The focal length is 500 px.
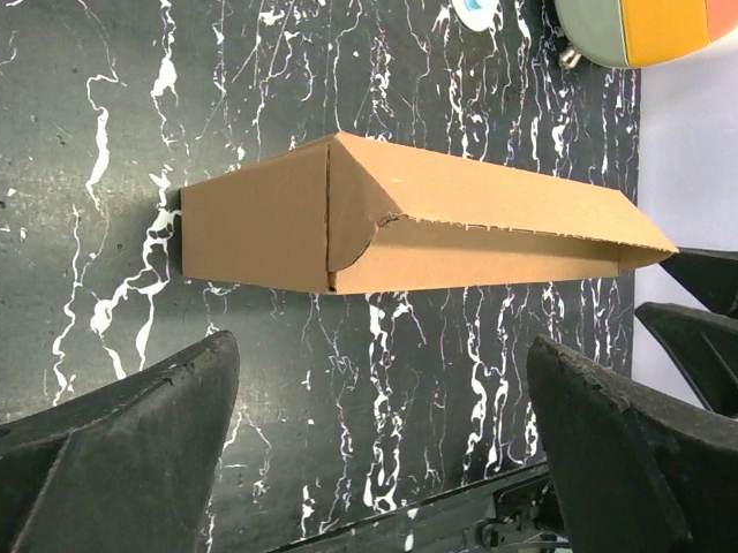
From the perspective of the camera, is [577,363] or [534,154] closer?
[577,363]

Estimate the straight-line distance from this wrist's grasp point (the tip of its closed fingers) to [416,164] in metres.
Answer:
0.096

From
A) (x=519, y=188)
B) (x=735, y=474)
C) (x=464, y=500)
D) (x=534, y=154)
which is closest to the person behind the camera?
(x=735, y=474)

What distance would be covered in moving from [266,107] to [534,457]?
508 mm

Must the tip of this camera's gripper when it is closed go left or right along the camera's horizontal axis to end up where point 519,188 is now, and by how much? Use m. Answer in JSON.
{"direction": "right", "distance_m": 0.073}

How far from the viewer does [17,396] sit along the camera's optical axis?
11.43 inches

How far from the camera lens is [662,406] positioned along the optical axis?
0.088 metres

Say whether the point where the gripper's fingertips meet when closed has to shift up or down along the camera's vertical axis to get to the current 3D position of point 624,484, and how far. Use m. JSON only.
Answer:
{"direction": "down", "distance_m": 0.018}

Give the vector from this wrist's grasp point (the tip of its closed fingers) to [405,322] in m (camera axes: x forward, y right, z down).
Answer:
(0.324, 0.031, 0.024)

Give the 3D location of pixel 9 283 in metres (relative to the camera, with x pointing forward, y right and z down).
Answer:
(0.287, -0.203, 0.004)

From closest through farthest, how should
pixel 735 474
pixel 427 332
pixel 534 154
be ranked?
pixel 735 474 < pixel 427 332 < pixel 534 154

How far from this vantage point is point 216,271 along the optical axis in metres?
0.298

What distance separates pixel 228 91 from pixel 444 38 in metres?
0.250

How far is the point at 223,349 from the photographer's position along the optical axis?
13.5 centimetres

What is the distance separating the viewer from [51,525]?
68mm

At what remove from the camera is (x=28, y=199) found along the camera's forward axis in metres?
0.293

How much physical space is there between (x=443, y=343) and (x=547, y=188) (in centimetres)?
26.0

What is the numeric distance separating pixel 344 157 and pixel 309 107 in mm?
228

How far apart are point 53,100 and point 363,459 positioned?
0.354m

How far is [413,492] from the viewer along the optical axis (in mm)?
482

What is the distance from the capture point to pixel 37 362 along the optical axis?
0.296 meters

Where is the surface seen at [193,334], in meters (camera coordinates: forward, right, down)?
(0.352, -0.122, 0.041)

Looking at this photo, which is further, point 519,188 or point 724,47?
point 724,47

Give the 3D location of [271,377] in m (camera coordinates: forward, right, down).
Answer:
(0.388, -0.075, 0.078)

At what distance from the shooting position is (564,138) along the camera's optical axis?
0.644 m

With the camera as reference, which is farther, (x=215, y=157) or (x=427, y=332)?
(x=427, y=332)

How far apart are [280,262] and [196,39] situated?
209 millimetres
